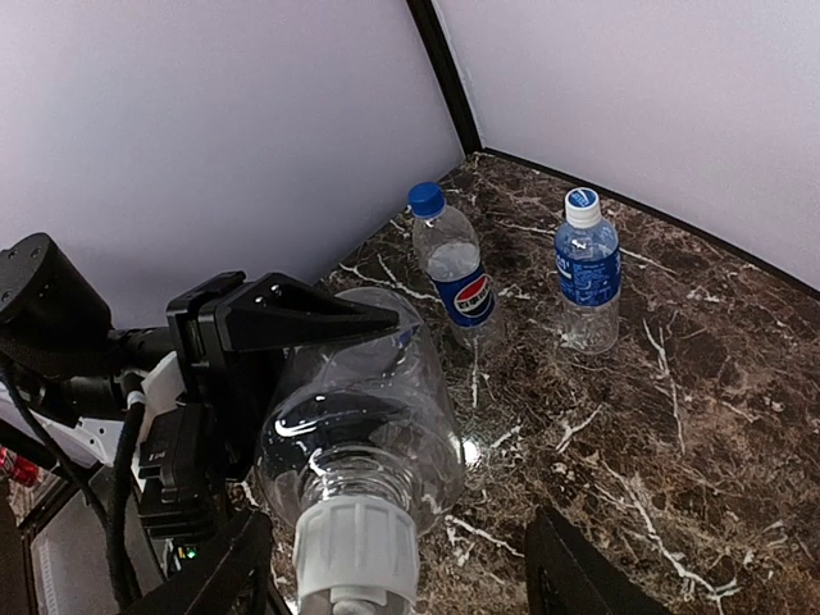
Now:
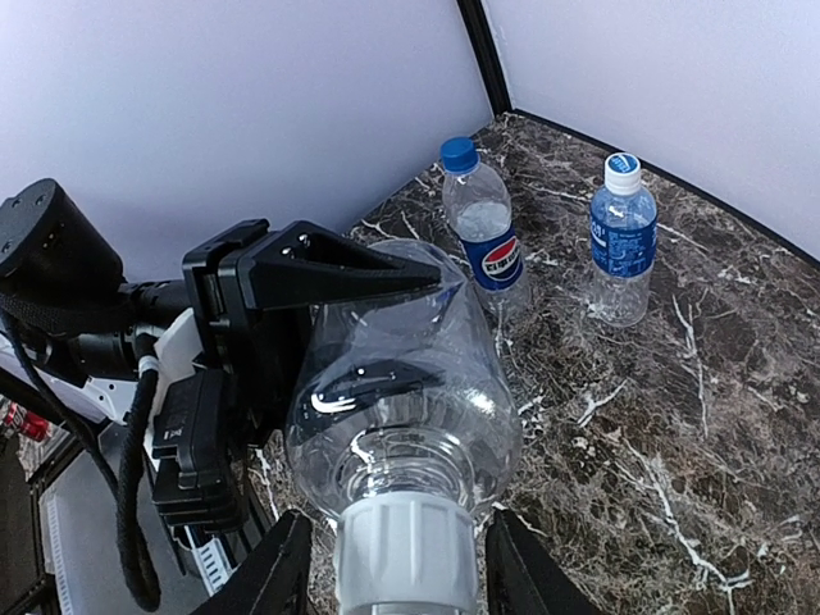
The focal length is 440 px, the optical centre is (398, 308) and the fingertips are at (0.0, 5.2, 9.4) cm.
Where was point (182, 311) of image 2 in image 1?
[166, 354]
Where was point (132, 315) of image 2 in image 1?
[121, 360]
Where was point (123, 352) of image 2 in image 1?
[112, 393]
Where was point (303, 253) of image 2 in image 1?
[274, 301]
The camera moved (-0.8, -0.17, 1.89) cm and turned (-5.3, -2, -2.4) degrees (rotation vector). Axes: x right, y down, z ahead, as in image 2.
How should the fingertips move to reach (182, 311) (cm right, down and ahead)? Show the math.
Same point in image 1: (166, 354)
Lens distortion: too large to triangulate
Depth by eye ≈ 18.6 cm
Right of the camera ≈ -9.9 cm
Down from the camera ≈ 0.1 cm
Offset = (right, down, depth) - fingertips = (-9.9, 0.1, 18.6) - (0.0, 5.2, 9.4) = (-9.9, -5.1, 9.2) cm
Between the fingers? no
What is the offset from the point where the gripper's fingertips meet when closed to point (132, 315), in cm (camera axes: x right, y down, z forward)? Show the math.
Same point in image 1: (121, 360)
Lens distortion: too large to triangulate
Depth by eye ≈ 19.2 cm
Right of the camera ≈ -13.2 cm
Down from the camera ≈ 0.3 cm
Offset = (right, down, depth) - fingertips = (-13.2, 0.3, 19.2) - (0.0, 5.2, 9.4) = (-13.2, -4.9, 9.8) cm
Between the fingers? no
